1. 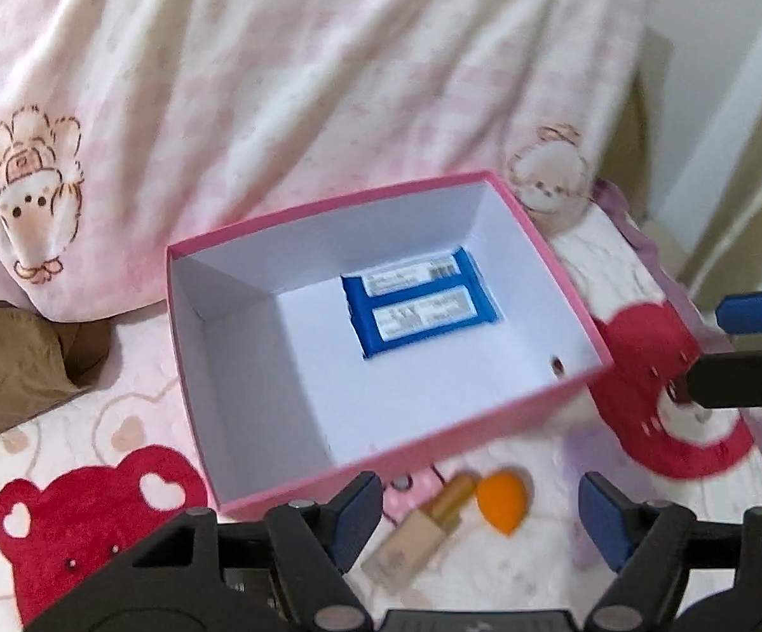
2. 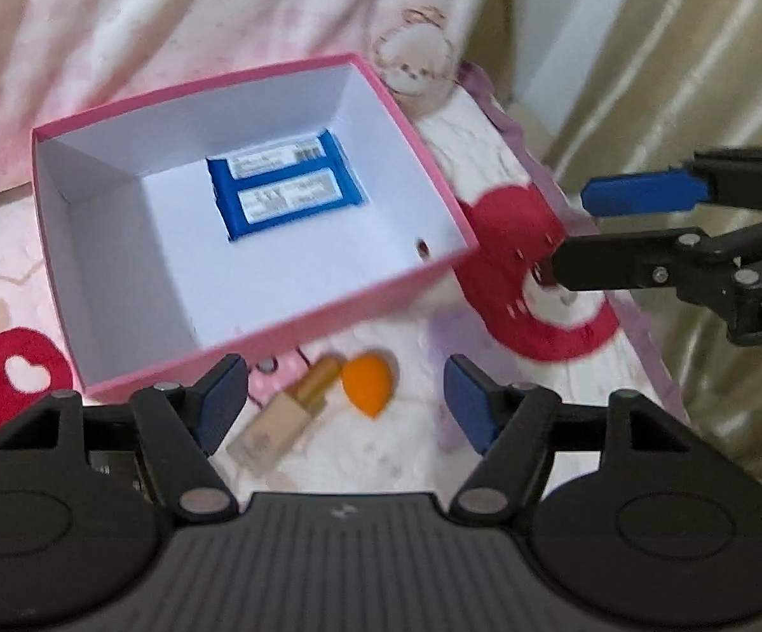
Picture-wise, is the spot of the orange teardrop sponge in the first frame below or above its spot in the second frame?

below

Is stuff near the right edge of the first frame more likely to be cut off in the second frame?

no

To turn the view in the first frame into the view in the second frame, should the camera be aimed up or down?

down

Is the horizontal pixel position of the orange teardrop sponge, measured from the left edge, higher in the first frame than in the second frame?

yes

